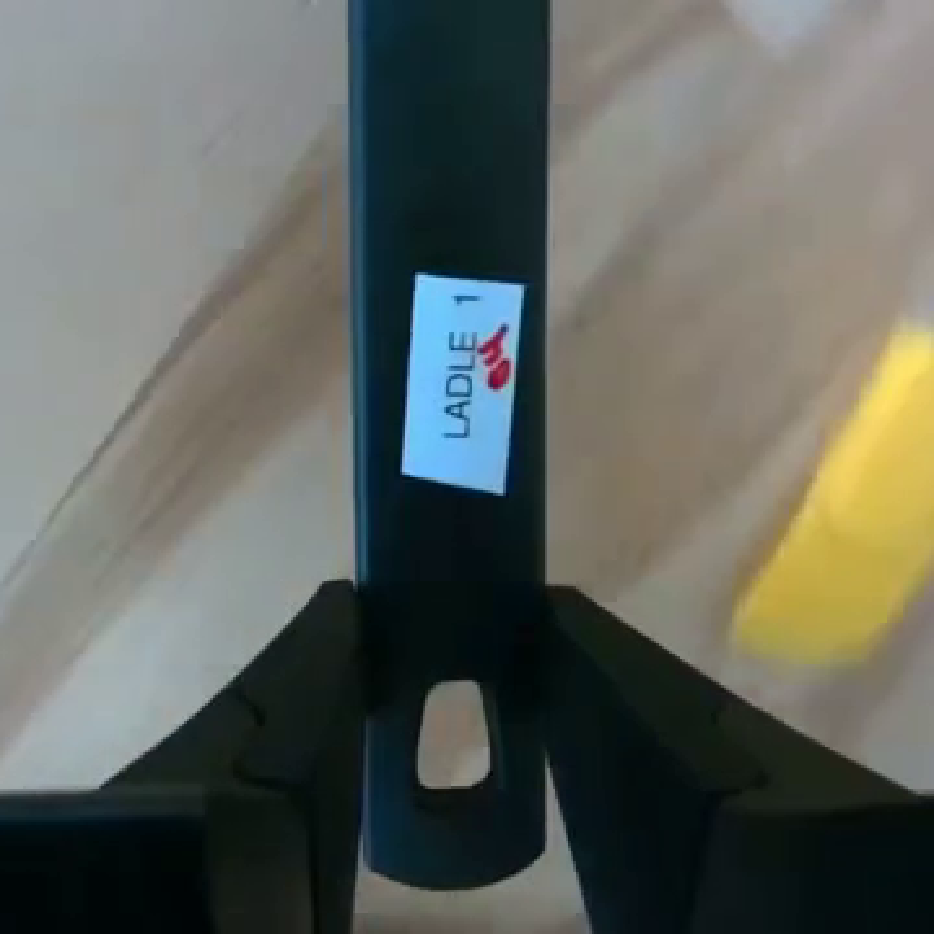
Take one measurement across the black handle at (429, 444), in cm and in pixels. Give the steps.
True span ≈ 2.0 cm
Opposite edges: (356, 444), (543, 444)
Span in pixels = 543 − 356 = 187 px
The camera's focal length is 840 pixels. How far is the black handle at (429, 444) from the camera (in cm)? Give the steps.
Distance from the camera = focal length × true span ÷ span in pixels = 840 × 2.0 ÷ 187 = 9.0 cm
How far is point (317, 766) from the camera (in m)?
0.063
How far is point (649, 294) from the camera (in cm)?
12.4
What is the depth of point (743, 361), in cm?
12.9
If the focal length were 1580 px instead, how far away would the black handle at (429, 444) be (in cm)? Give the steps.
Distance from the camera = focal length × true span ÷ span in pixels = 1580 × 2.0 ÷ 187 = 16.9 cm
